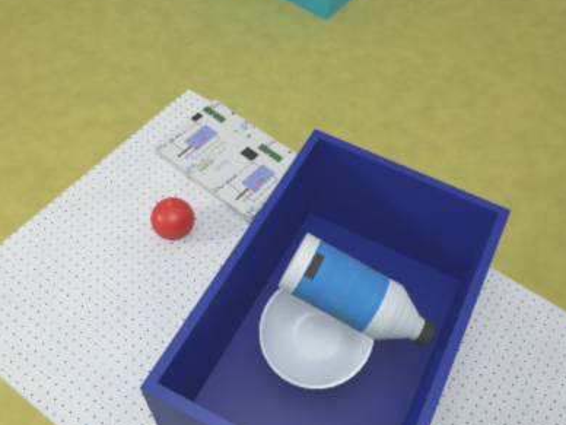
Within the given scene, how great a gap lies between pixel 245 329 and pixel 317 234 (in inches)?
7.01

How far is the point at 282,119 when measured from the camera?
2115mm

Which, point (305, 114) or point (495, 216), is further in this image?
point (305, 114)

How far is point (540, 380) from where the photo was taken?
30.94 inches

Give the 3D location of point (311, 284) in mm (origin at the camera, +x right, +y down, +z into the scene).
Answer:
(30, 74, 642)

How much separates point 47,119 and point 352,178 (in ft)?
5.111

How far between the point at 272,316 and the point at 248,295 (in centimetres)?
6.5

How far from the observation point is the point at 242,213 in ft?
2.959

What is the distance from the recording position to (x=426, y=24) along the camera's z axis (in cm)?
243.2

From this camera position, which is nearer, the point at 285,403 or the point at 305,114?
the point at 285,403

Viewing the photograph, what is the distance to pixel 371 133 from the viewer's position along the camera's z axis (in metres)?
2.092

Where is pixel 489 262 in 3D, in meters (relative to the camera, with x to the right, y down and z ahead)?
(0.230, 0.055, 0.685)

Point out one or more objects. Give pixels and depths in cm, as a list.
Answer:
- bowl (309, 343): 73.2 cm
- bottle (353, 294): 64.0 cm
- book (226, 158): 95.4 cm

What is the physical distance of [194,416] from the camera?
22.80 inches

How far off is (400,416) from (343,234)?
0.879ft

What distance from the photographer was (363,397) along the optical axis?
76.3 centimetres

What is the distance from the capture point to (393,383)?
77.5cm
